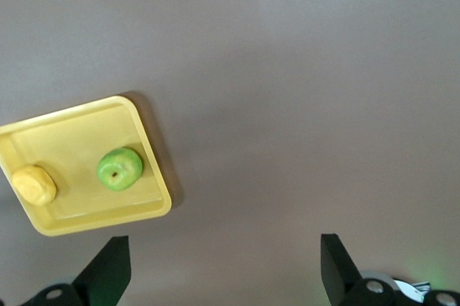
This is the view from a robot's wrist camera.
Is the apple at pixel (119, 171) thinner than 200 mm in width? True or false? True.
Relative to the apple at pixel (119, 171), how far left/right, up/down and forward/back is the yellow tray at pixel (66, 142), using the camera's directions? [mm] Left by 137 mm, then up by 52 mm, then forward by 63 mm.
